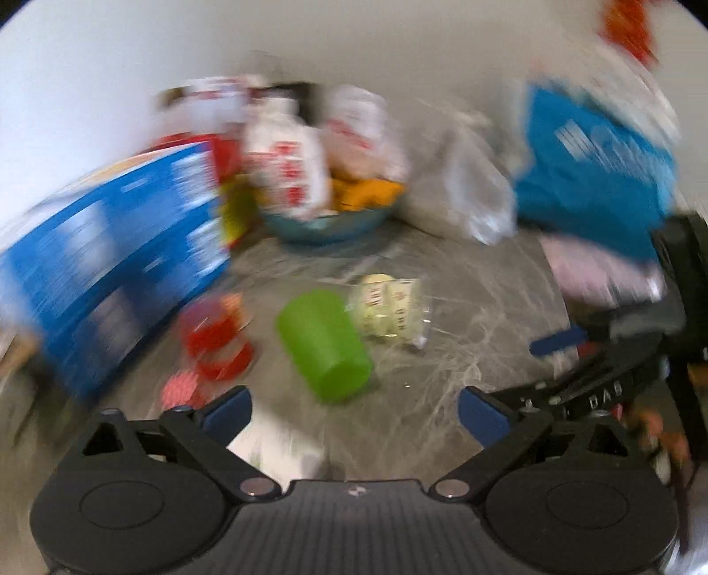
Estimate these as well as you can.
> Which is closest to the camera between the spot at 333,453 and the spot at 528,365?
The spot at 333,453, I think.
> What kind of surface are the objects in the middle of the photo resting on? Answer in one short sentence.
They are on a grey surface with a marble-like pattern.
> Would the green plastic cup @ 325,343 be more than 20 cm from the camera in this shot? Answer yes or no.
yes
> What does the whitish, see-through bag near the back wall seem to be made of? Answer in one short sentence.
It seems to be made of thin plastic.
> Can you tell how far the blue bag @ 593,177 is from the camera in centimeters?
43.3 cm.
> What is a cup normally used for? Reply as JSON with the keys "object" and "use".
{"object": "cup", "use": "holding drinks"}
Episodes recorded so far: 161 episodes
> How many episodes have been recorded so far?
161 episodes
